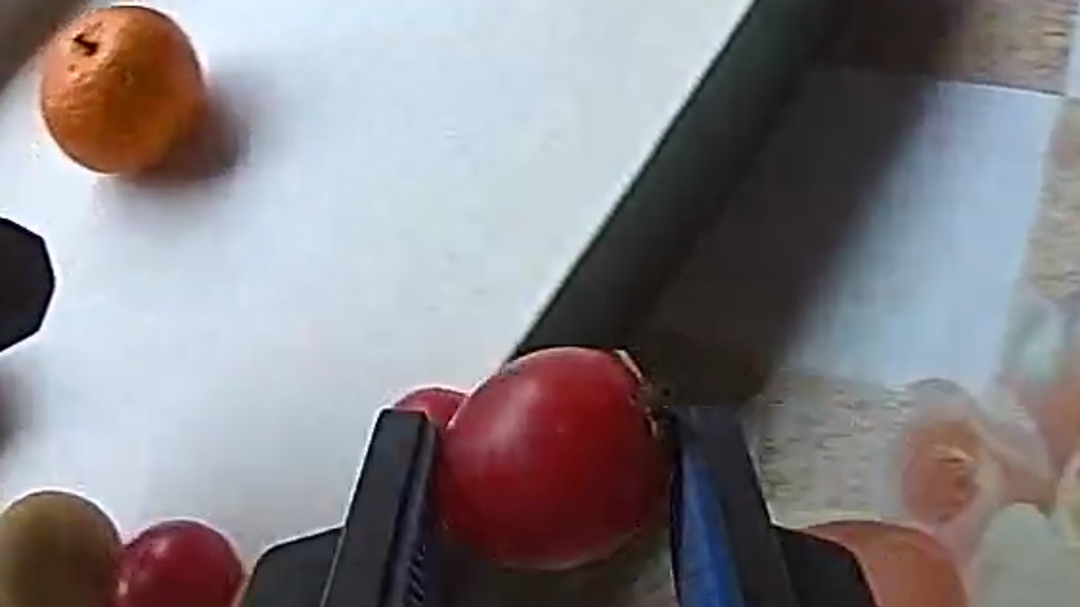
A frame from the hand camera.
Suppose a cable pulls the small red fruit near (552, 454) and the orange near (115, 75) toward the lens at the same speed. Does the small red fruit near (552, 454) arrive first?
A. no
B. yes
B

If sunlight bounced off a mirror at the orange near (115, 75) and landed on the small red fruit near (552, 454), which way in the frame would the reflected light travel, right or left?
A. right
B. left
A

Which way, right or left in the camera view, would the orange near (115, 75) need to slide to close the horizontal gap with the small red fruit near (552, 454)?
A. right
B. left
A

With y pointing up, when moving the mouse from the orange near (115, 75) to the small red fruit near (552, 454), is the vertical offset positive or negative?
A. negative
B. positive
A

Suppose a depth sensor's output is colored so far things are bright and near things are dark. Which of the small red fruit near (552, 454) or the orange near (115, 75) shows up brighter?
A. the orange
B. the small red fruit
A

